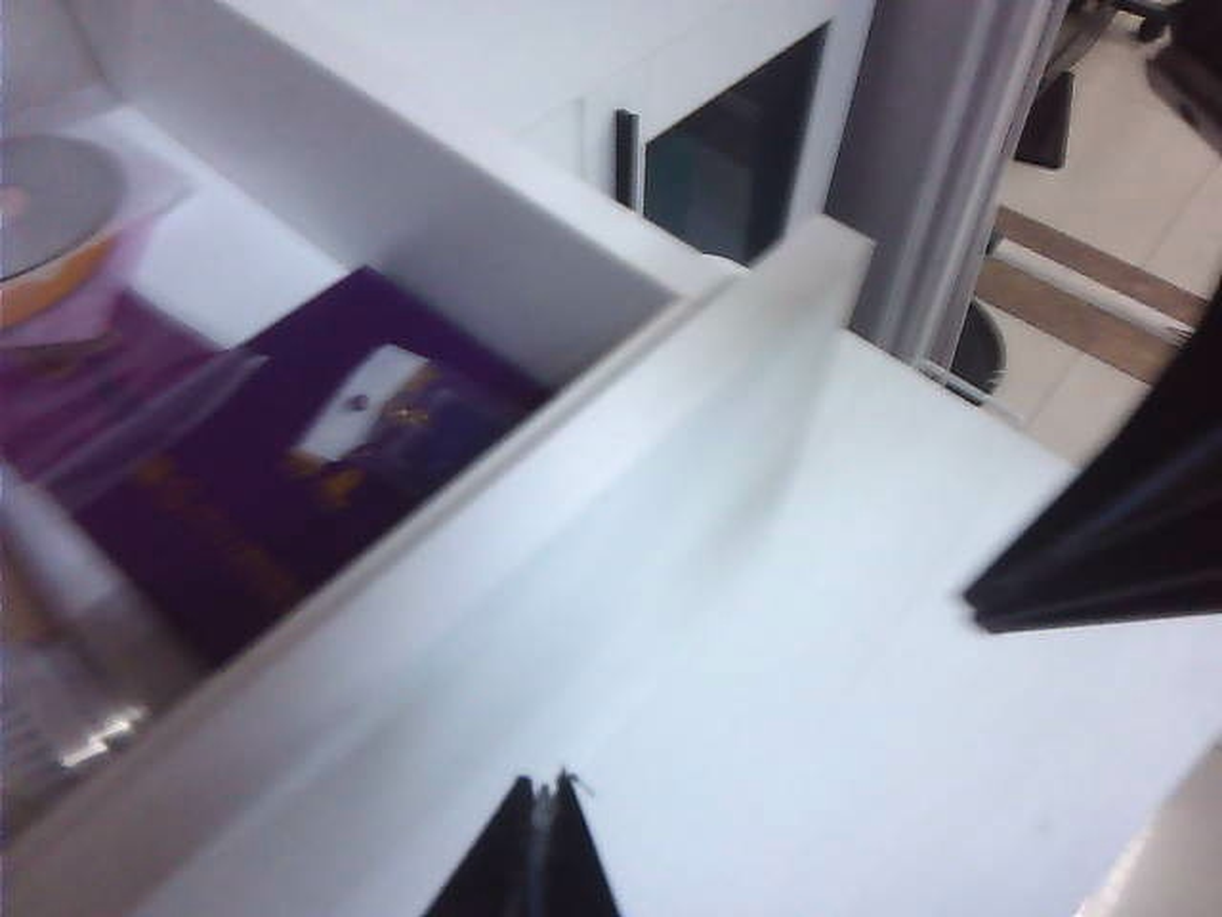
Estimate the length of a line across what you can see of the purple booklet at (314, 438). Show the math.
Actual size ≈ 14.3 cm
Opposite edges: (138, 587), (450, 325)
Apparent size = √((450 - 138)² + (587 - 325)²) = 407 px
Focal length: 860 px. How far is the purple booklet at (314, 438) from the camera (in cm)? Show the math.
Distance = focal length · actual size / apparent size = 860 · 14.3 / 407 = 30.2 cm
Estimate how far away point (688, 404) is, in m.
0.20
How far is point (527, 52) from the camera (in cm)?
51.2
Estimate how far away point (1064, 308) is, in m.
1.79
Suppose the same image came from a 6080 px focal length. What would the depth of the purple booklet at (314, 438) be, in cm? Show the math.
Distance = focal length · actual size / apparent size = 6080 · 14.3 / 407 = 213.6 cm
